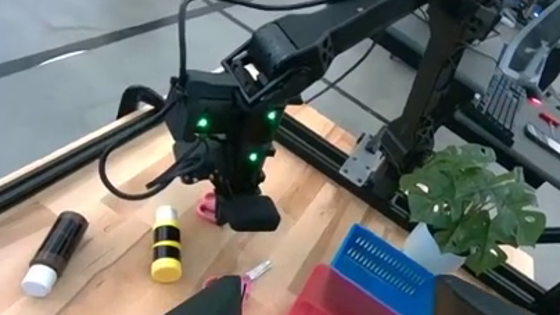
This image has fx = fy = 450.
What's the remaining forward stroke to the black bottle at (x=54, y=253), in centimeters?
32.8cm.
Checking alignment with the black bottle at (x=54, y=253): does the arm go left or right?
Left.
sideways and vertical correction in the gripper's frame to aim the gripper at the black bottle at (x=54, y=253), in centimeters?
Left 26.7cm, down 14.3cm.
